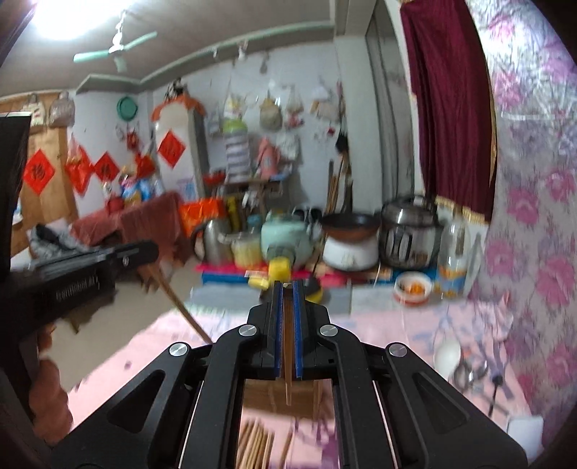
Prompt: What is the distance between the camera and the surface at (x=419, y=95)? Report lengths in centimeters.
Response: The depth is 71.6 centimeters.

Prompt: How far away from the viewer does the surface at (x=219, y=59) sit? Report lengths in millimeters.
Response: Close to 1868 millimeters.

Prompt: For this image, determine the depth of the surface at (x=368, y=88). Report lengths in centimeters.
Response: About 172.2 centimeters.

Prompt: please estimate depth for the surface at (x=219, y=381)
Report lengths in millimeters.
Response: The surface at (x=219, y=381) sits about 51 millimeters away.

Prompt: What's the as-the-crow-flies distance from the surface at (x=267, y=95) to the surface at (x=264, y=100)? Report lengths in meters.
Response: About 0.061 meters.

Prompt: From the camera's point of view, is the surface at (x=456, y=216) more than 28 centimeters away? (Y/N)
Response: Y

